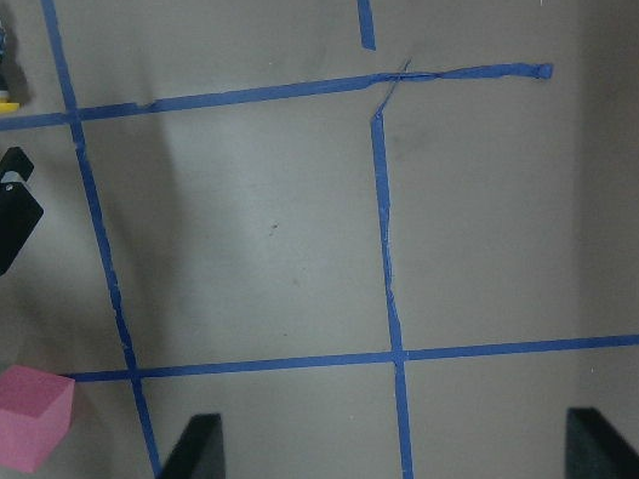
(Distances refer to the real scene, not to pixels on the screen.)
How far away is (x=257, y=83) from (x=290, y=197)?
0.308 ft

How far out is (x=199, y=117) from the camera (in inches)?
17.76

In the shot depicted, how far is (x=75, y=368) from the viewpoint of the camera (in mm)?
537

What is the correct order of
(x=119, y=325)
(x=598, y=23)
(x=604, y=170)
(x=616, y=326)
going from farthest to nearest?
(x=119, y=325) > (x=616, y=326) > (x=604, y=170) > (x=598, y=23)

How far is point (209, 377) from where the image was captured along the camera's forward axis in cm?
52.5

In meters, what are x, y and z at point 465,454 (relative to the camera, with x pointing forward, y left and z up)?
(0.520, -0.134, -0.198)

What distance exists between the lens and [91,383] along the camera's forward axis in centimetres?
54.1

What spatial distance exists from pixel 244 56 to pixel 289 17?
45mm

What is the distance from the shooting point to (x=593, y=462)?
0.417 feet

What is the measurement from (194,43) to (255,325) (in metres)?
0.241

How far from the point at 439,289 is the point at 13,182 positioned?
0.334m

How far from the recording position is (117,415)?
1.800ft

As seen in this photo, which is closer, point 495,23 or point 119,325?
point 495,23

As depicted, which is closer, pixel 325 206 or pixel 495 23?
pixel 495 23

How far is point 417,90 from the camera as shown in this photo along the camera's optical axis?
0.426 meters

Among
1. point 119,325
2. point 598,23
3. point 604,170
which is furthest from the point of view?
point 119,325

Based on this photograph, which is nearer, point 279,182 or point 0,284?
point 279,182

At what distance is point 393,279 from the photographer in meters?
0.475

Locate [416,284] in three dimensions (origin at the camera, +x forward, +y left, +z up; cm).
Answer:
(47.4, -8.2, -3.8)

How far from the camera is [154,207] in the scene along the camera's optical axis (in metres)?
0.479

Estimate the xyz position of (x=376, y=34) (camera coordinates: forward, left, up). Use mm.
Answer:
(416, -43, 154)

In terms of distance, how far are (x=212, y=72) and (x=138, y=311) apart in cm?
22.1

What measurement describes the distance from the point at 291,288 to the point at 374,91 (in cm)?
17.9
